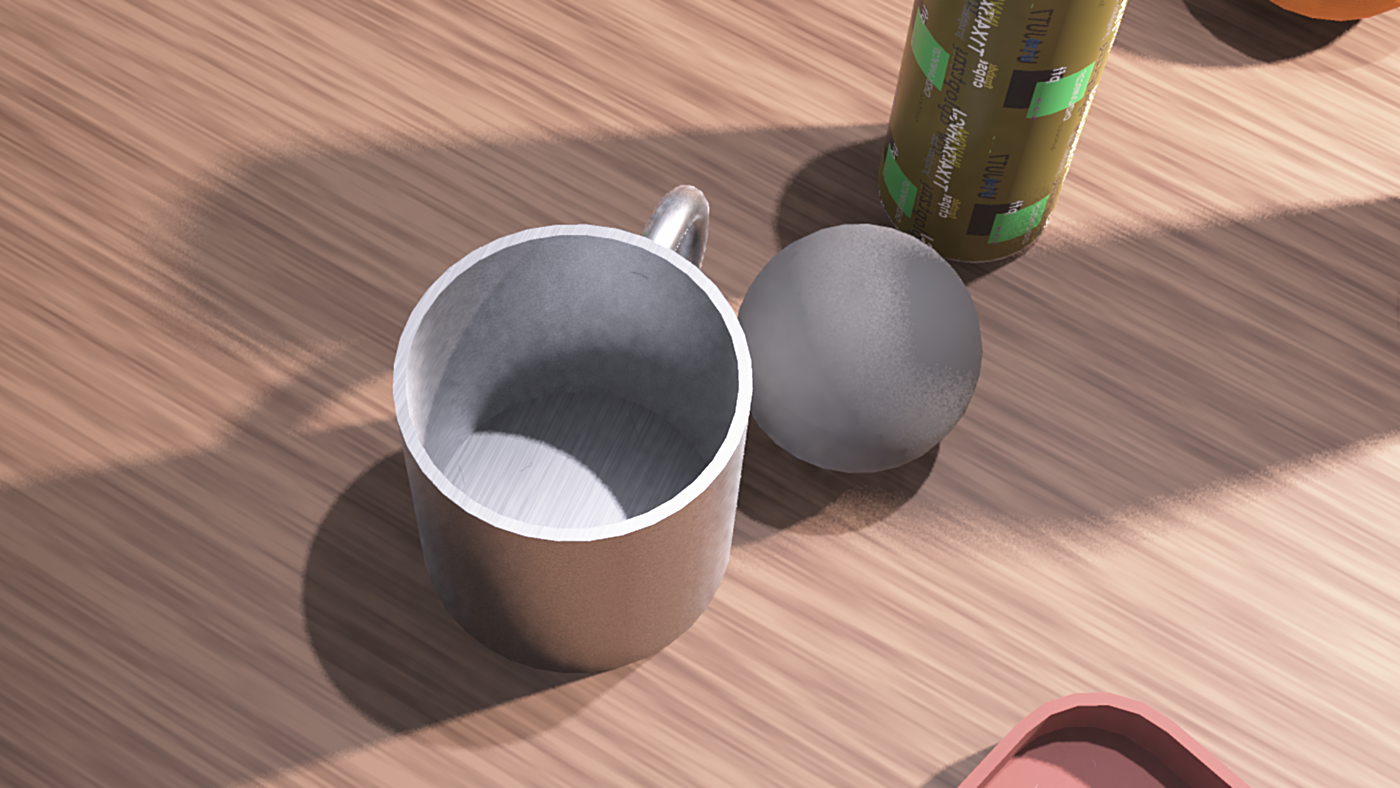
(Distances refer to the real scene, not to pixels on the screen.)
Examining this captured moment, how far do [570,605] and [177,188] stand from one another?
0.647 feet

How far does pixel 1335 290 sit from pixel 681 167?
196mm

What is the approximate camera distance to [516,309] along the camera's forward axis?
1.761 feet

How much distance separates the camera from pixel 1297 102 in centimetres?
64.6

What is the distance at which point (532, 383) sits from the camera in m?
0.57

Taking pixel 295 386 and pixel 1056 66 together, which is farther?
pixel 295 386

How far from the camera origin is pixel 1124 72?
2.129ft

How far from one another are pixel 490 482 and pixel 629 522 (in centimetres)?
10.3

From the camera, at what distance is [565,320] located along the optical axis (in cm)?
54.9

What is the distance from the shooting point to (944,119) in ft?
1.82

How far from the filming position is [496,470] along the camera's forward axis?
1.878 feet

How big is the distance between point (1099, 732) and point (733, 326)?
149 mm

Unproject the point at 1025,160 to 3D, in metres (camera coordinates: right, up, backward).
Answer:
(0.088, 0.063, -0.564)

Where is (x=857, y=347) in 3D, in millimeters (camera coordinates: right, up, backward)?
(40, 12, -528)

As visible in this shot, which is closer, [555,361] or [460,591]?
[460,591]

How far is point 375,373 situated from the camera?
589 millimetres

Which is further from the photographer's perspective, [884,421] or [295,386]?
[295,386]
